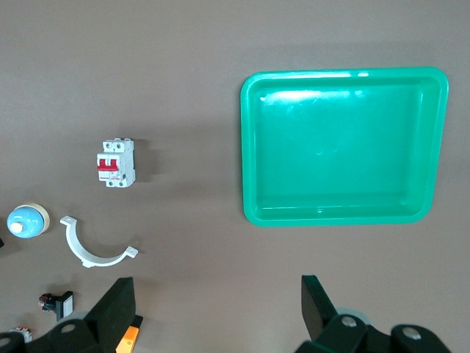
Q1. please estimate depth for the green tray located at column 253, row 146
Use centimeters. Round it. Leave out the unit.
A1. 49

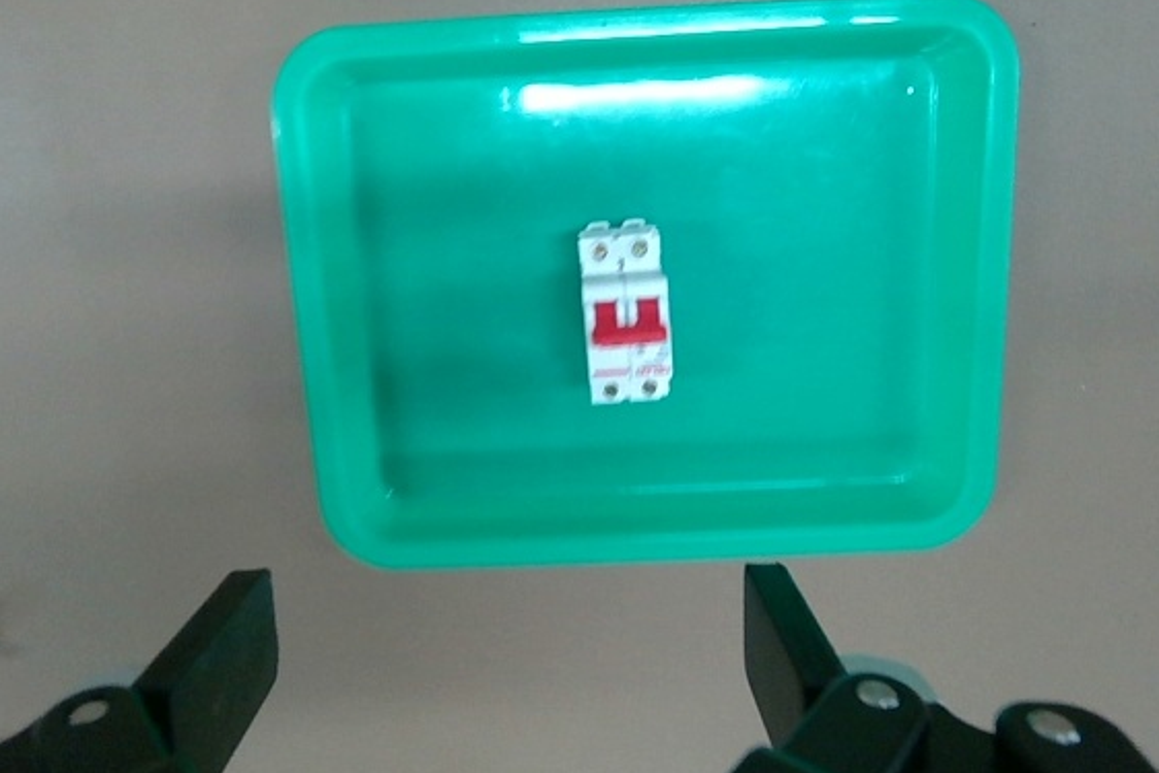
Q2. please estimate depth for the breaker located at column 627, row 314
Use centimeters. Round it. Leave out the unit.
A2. 34

